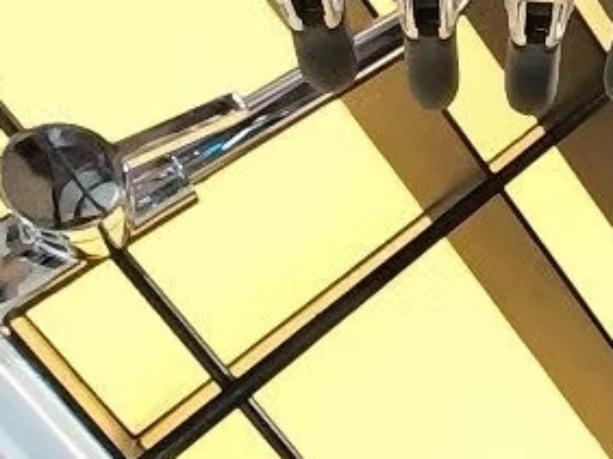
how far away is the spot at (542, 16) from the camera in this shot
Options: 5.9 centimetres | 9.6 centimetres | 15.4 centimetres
15.4 centimetres
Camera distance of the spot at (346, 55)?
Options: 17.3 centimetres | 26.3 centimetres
17.3 centimetres
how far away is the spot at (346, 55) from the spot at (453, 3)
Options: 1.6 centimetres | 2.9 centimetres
2.9 centimetres
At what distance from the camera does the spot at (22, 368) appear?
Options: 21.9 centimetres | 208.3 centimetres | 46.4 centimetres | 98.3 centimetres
46.4 centimetres
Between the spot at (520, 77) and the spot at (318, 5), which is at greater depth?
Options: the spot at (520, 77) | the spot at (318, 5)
the spot at (520, 77)
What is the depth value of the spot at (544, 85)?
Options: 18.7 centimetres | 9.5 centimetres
18.7 centimetres
